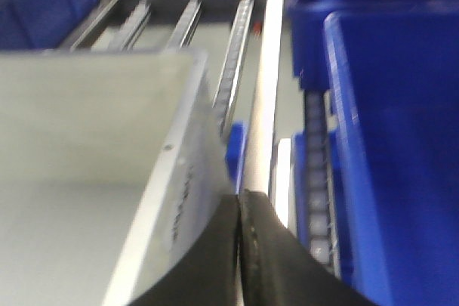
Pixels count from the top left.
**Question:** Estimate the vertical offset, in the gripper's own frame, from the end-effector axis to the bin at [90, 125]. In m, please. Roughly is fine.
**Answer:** Shift 0.10m down.

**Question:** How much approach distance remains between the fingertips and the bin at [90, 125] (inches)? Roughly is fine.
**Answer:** Still 13in.

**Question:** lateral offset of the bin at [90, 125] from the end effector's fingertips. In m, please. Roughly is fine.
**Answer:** Best guess: 0.18m left.

